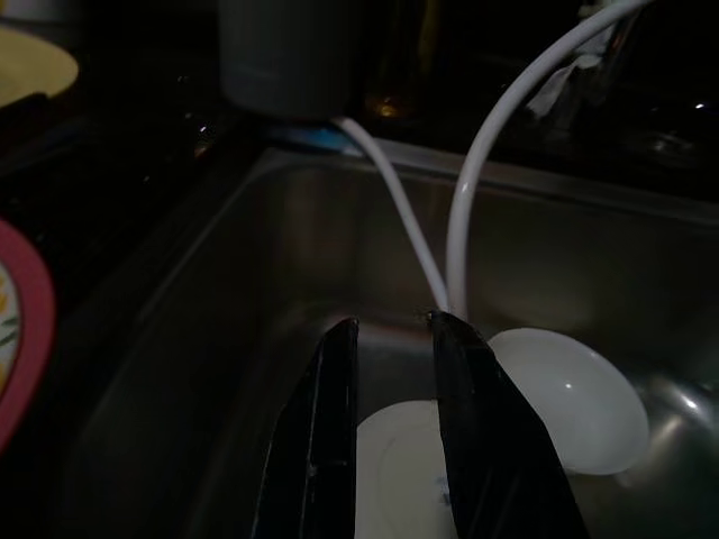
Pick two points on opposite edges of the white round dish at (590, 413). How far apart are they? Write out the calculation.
True size: about 13.3 cm
Endpoints: (538, 329), (624, 469)
Size in the image = sqrt((624 - 538)^2 + (469 - 329)^2) = 164 px
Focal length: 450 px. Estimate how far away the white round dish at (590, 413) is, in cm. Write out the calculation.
Depth = focal length * true size / size in the image = 450 * 13.3 / 164 = 36.5 cm
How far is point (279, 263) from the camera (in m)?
0.383
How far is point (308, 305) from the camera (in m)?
0.424
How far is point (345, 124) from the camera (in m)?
0.385
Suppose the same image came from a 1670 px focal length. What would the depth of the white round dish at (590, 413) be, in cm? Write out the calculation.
Depth = focal length * true size / size in the image = 1670 * 13.3 / 164 = 135.4 cm
